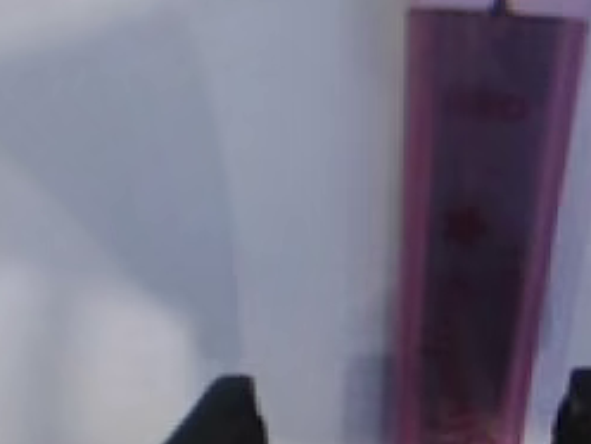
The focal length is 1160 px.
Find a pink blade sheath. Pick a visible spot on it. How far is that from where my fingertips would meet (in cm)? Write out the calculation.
Where the fingertips would meet: pixel (405, 406), depth ≈ 12.1 cm
Pink blade sheath: pixel (492, 77), depth ≈ 11.8 cm
Forward = object depth - fingertip depth = 11.8 - 12.1 = -0.3 cm
Right of the fingertips ≈ 0.9 cm
Down from the fingertips ≈ -3.4 cm
Distance = √(forward² + right² + down²) = √((-0.3)² + 0.9² + (-3.4)²) = 3.5 cm
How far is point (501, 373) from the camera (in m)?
0.13
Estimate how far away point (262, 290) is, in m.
0.13
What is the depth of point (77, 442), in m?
0.14
